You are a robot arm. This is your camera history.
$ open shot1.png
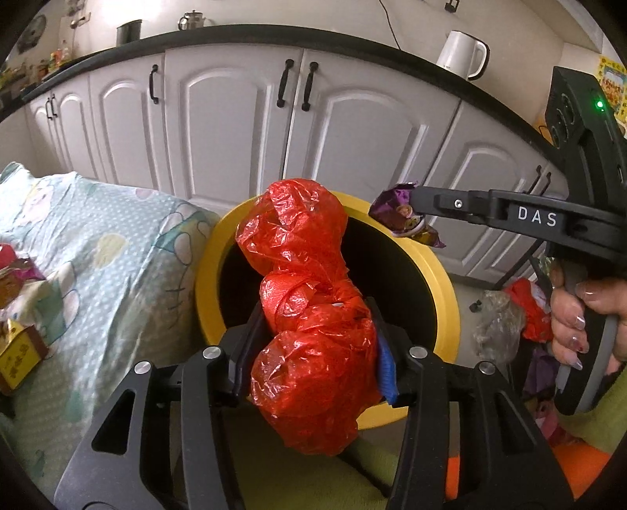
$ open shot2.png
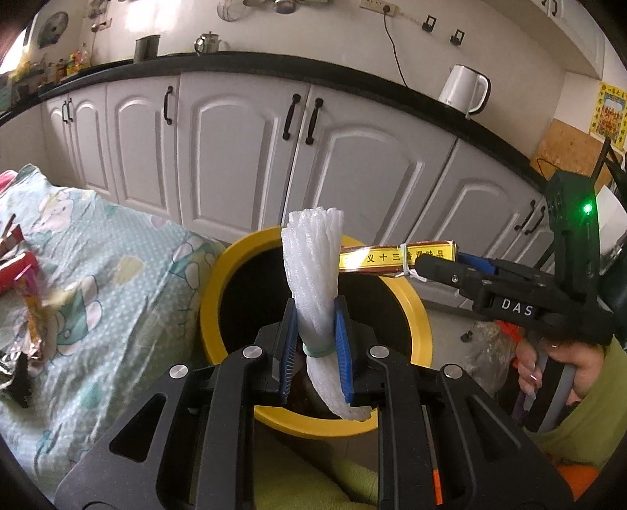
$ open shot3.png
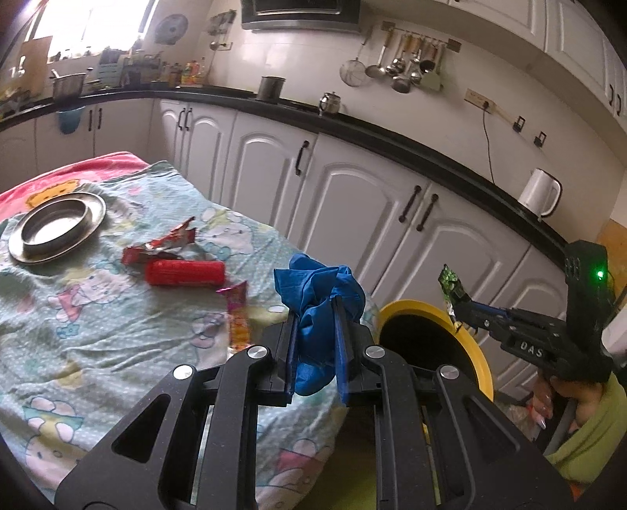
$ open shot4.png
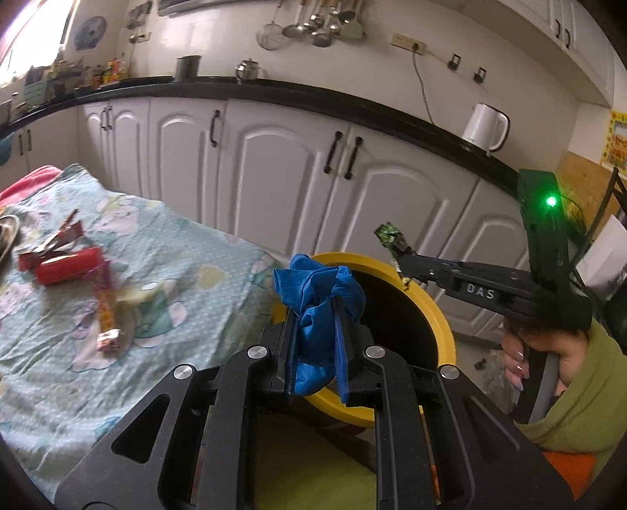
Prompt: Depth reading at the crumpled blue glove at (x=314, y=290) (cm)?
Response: About 11.1 centimetres from the camera.

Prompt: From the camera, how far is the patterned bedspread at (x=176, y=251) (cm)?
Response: Roughly 25.2 centimetres from the viewpoint.

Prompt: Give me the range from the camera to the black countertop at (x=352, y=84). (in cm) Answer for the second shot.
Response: Estimated at 46.2 centimetres.

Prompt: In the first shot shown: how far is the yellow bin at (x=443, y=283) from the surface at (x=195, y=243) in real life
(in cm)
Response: About 26.8 centimetres apart.

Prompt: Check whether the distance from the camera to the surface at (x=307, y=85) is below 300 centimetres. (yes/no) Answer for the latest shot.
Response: yes

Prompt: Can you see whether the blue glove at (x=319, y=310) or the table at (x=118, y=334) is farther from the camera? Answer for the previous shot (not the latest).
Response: Looks like the table.

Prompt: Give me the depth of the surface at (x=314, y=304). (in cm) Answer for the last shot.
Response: The camera is 11.1 centimetres from the surface at (x=314, y=304).

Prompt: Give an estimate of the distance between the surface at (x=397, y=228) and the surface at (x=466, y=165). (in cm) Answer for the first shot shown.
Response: My estimate is 58.0 centimetres.

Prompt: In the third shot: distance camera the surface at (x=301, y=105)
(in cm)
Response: Roughly 119.2 centimetres from the viewpoint.

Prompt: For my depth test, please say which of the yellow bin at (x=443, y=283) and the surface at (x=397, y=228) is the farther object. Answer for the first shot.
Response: The yellow bin at (x=443, y=283) is the farther one.

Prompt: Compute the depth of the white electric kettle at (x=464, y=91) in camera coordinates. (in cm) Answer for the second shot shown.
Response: Close to 66.3 centimetres.

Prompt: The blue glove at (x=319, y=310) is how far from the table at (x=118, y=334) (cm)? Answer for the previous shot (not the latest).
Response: Best guess: 20.8 centimetres.

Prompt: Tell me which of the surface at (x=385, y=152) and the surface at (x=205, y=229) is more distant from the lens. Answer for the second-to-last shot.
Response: the surface at (x=385, y=152)

